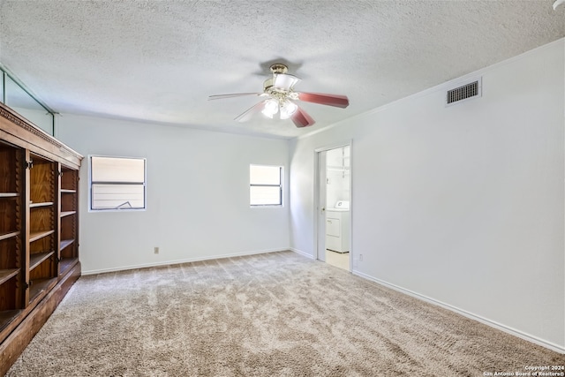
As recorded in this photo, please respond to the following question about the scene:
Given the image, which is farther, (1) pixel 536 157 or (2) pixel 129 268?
(2) pixel 129 268

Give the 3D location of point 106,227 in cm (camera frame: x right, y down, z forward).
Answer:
(-277, 61, 427)

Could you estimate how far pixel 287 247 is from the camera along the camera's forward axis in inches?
231

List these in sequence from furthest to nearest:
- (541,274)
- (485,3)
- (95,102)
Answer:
1. (95,102)
2. (541,274)
3. (485,3)

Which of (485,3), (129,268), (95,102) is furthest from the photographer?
(129,268)

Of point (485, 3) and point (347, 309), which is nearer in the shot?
point (485, 3)

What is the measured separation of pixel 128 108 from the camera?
3686 millimetres

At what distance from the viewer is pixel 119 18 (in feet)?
5.87

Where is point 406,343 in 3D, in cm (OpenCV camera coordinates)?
(103, 128, 225)

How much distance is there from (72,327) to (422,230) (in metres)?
3.71

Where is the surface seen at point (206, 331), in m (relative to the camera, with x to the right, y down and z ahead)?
(-0.69, 1.29, 2.45)

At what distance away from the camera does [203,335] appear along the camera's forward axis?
2.39m

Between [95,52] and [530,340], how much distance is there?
14.1 feet

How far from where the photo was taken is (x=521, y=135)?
2.32 metres

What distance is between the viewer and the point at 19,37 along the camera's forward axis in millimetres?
1993

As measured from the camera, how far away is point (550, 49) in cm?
213

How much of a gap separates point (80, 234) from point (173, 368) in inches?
126

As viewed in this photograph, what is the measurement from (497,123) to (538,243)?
1.09 metres

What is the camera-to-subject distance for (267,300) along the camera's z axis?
3141 mm

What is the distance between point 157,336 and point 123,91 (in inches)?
102

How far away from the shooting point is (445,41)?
207cm

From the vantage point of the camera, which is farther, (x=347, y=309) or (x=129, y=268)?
(x=129, y=268)

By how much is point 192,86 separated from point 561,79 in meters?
3.25
